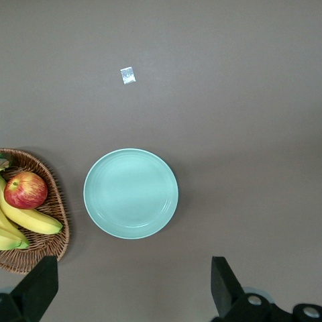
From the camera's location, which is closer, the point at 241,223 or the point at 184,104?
the point at 184,104

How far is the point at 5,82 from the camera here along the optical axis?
513mm

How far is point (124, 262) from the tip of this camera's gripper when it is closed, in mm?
470

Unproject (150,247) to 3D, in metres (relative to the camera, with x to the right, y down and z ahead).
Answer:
(-0.026, 0.199, 0.591)

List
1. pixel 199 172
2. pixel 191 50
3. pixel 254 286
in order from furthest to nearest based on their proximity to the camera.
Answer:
pixel 254 286 > pixel 199 172 > pixel 191 50

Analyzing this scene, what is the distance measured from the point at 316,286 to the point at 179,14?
68.2cm

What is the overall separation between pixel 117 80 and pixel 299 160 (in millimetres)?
419

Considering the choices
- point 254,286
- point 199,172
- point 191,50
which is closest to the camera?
point 191,50

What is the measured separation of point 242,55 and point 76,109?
353 mm

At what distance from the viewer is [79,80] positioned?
518 millimetres

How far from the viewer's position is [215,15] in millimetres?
508

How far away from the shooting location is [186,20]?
507 mm

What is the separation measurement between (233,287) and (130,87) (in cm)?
46.8

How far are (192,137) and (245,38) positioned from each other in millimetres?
218

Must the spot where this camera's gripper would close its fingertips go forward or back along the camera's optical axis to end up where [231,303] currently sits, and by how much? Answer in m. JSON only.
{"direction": "back", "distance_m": 0.050}

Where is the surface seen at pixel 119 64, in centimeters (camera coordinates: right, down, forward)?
(-8.4, -19.2, 51.6)

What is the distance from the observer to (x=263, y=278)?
2.020 ft

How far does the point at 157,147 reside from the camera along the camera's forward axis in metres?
0.55

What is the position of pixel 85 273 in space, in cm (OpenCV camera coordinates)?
(-17.7, 26.5, 59.7)

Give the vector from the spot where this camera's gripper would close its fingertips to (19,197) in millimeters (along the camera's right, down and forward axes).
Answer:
(-250, 5, 314)

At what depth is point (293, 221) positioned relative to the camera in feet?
1.94

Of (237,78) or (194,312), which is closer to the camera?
(237,78)

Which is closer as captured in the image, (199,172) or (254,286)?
(199,172)

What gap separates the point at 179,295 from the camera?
24.25 inches

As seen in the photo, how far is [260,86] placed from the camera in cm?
53.6

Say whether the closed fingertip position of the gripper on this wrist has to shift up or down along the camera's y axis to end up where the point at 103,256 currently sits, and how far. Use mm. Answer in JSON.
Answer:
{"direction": "down", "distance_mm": 154}

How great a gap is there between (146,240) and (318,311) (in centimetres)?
51.7
